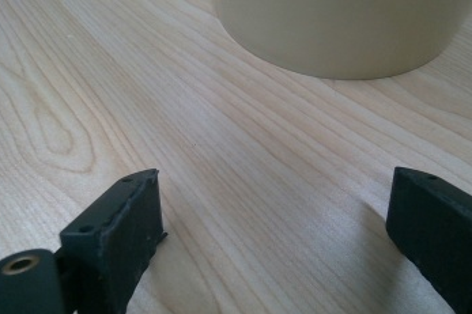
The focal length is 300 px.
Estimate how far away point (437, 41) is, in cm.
12.7
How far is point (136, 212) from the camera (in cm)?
7.0
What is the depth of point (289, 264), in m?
0.096
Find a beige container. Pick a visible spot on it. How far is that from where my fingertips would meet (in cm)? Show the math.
Where the fingertips would meet: pixel (271, 185), depth: about 11.2 cm
Beige container: pixel (329, 38), depth: about 11.7 cm
Ahead = object depth - fingertip depth = 11.7 - 11.2 = 0.5 cm
Right of the fingertips: about 2.4 cm
Down from the fingertips: about -5.8 cm
Straight-line distance = sqrt(ahead^2 + right^2 + down^2) = sqrt(0.5^2 + 2.4^2 + (-5.8)^2) = 6.3 cm
